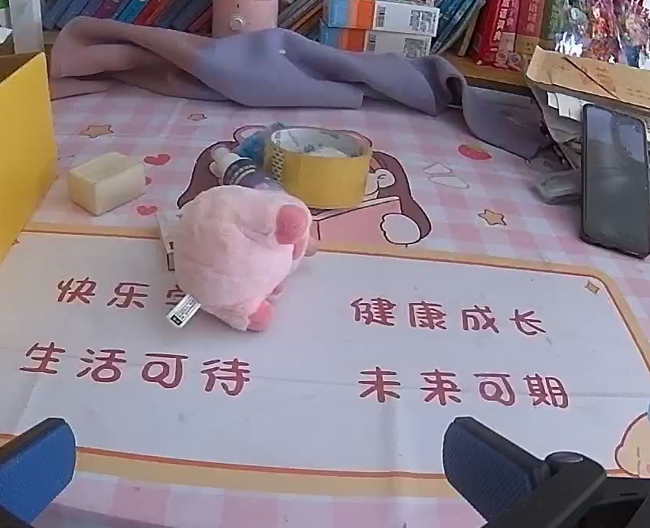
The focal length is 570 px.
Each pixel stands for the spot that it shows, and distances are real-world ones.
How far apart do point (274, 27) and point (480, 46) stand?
0.302 meters

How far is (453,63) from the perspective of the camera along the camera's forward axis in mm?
764

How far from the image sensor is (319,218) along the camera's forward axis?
0.467 m

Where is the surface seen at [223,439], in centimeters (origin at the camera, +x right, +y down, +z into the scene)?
(-5.2, 9.2, 28.4)

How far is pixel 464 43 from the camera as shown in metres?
0.785

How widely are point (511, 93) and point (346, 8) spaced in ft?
0.834

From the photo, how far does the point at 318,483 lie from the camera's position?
27.1cm

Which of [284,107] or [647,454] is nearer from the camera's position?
[647,454]

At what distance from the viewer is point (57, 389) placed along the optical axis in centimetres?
29.2

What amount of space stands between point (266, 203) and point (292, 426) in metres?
0.125

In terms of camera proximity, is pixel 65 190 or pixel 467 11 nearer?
pixel 65 190

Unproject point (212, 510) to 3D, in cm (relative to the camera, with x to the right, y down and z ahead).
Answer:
(-5.2, 11.7, 25.0)

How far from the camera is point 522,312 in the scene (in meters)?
0.400

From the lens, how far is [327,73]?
2.149 ft

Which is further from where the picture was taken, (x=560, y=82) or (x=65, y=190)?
(x=560, y=82)

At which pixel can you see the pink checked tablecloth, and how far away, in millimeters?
[496,184], 561 millimeters

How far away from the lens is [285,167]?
17.81 inches

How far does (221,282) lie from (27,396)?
13.1cm
